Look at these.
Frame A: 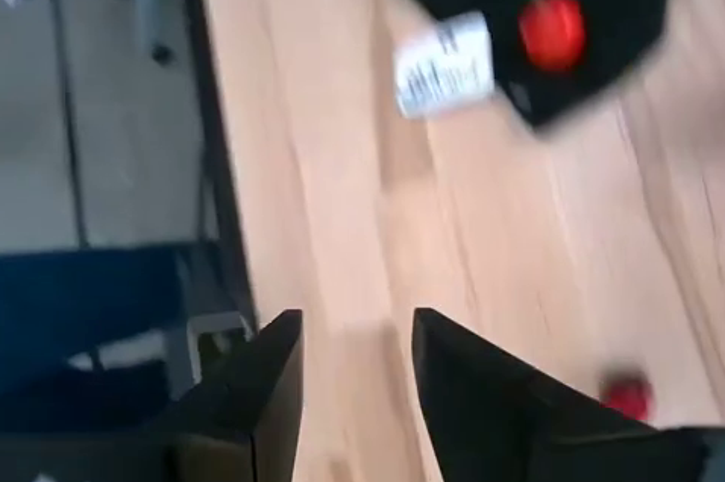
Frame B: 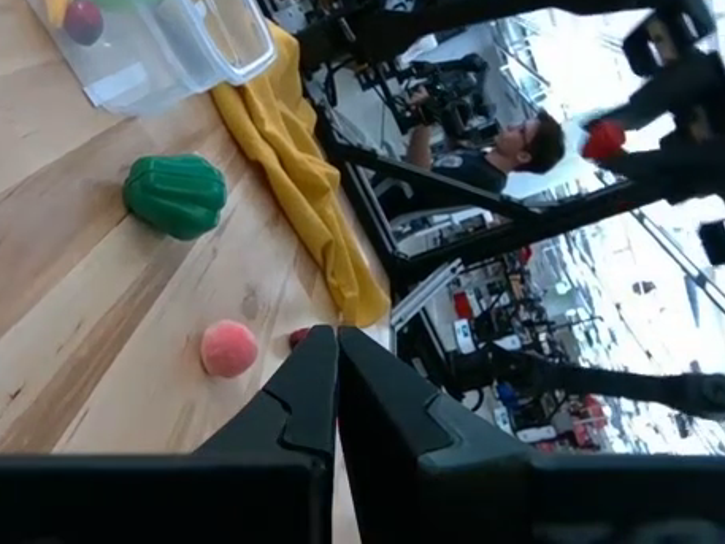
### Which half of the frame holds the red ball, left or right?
left

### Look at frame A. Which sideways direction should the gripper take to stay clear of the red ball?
left

